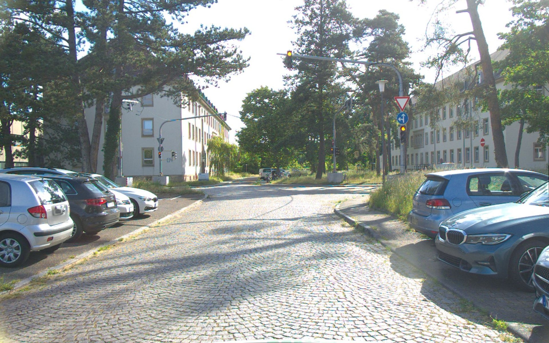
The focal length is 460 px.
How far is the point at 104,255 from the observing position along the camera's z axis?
924 centimetres

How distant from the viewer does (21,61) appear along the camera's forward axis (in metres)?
24.5

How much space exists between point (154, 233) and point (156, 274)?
18.2 ft

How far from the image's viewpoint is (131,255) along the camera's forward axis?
8909mm

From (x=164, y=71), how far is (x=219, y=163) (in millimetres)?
50852

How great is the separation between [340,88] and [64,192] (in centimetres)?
4070

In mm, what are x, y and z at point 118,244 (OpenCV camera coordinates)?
(-3748, 1685, 10789)

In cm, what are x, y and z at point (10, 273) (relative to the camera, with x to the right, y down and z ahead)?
(-435, 162, 750)

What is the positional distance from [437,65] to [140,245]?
21.2 metres

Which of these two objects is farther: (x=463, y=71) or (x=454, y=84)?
(x=463, y=71)

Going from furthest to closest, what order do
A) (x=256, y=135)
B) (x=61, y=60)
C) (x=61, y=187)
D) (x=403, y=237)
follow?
(x=256, y=135) → (x=61, y=60) → (x=403, y=237) → (x=61, y=187)

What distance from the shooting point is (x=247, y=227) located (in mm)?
12577

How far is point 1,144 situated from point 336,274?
162 ft

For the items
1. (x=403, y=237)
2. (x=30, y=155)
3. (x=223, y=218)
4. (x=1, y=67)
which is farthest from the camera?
(x=30, y=155)

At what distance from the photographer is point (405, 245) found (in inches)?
379

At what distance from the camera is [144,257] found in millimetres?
8658

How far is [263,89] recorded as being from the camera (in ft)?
219

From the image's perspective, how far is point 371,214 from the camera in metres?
15.0

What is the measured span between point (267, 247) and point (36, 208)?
423 cm

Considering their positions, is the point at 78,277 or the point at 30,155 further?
the point at 30,155

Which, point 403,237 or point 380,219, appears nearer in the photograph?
point 403,237

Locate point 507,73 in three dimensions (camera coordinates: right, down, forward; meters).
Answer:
(17.28, -6.87, 34.86)

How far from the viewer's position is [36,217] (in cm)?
780
